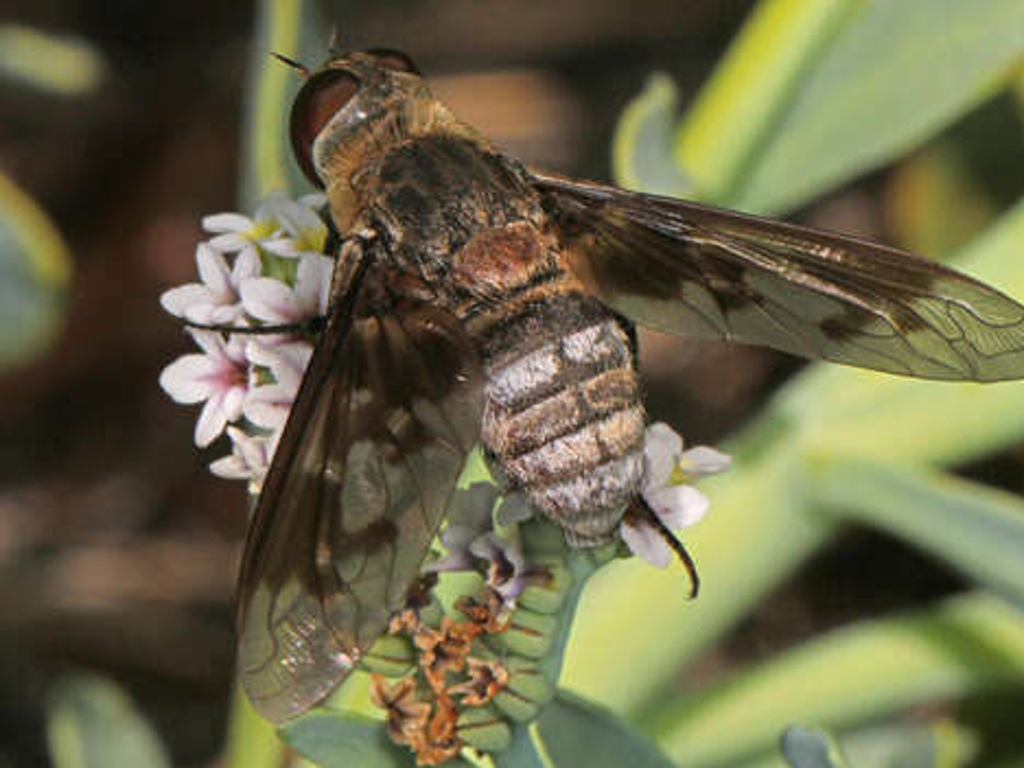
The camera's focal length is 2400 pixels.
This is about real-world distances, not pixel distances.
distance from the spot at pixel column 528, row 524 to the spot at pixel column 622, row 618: 22 mm
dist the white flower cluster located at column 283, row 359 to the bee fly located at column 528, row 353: 8 mm
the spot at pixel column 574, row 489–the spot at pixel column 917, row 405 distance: 28 mm
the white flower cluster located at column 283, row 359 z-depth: 74 mm
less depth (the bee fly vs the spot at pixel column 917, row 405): the bee fly
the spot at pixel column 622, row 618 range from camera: 95 mm
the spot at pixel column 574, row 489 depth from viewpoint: 72 mm
